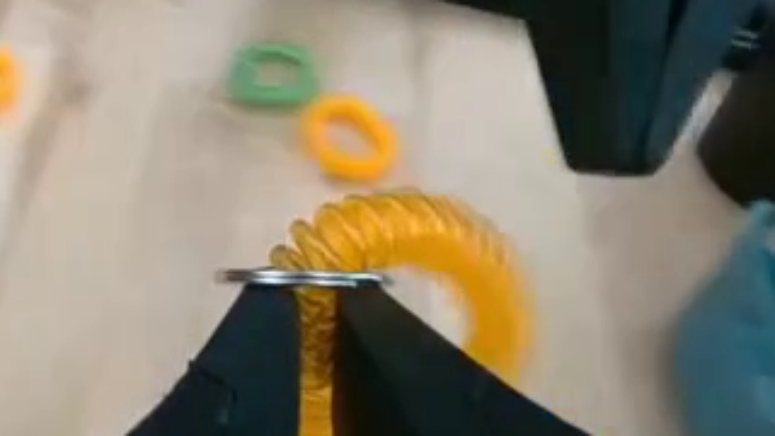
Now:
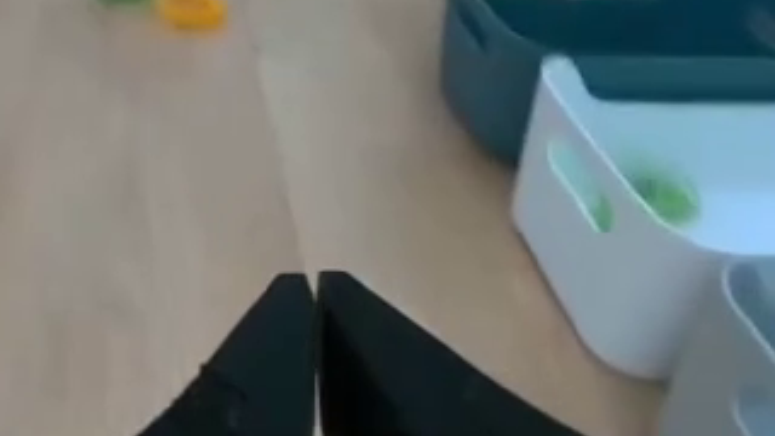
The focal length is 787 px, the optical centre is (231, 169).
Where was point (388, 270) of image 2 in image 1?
out of view
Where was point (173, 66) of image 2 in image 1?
hidden
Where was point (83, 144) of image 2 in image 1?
hidden
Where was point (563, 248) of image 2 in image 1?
out of view
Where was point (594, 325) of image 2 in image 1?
out of view
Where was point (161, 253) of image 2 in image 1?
out of view
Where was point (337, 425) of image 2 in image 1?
on the gripper
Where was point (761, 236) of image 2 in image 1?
out of view
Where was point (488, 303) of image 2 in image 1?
out of view
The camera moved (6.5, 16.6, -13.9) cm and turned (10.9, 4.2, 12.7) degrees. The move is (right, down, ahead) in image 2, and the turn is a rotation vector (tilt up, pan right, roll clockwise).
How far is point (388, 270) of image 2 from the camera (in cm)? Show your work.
Match in image 1: out of view, so can't triangulate
Depth by eye ~ 36.4 cm
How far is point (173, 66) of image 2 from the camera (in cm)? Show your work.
Match in image 1: hidden, so can't triangulate
Depth by eye ~ 49.3 cm
